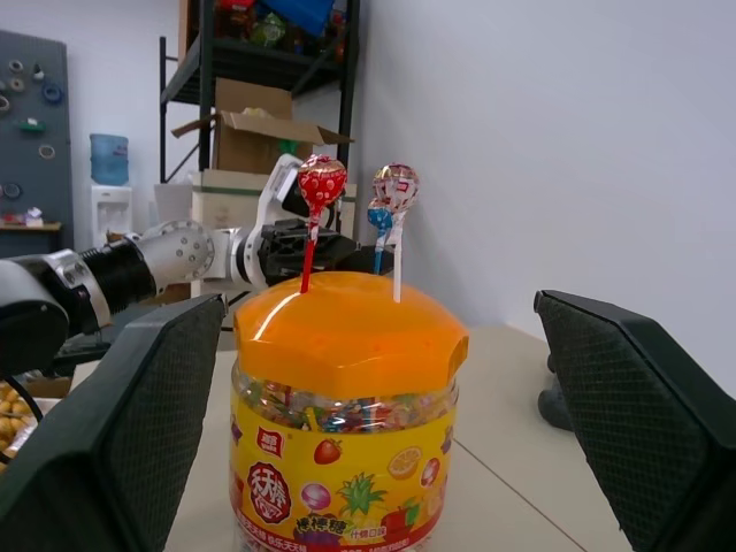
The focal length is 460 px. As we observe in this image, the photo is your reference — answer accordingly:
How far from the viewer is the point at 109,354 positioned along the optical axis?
70 mm

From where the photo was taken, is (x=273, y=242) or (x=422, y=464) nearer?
(x=422, y=464)

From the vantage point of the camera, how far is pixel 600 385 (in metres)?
0.076

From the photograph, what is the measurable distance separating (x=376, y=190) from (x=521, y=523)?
32.2 centimetres

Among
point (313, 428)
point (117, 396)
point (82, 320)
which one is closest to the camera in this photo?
point (117, 396)

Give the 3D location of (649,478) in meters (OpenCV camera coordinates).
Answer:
(0.041, 0.029, 0.065)

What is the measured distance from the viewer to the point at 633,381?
0.068 m

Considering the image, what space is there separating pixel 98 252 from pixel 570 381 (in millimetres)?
376

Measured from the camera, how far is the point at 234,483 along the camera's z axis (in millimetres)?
276

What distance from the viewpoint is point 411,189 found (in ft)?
0.909

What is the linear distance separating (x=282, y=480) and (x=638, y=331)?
0.225 meters

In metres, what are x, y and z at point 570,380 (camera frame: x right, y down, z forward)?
(0.040, 0.020, 0.086)

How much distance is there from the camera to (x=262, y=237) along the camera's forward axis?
0.405 metres

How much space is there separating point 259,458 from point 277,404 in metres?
0.038

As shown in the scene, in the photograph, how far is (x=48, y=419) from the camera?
6.2 cm

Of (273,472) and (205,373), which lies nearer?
(205,373)

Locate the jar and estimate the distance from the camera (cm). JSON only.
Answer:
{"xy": [344, 426], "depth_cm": 24.2}

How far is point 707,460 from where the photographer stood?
0.056 metres
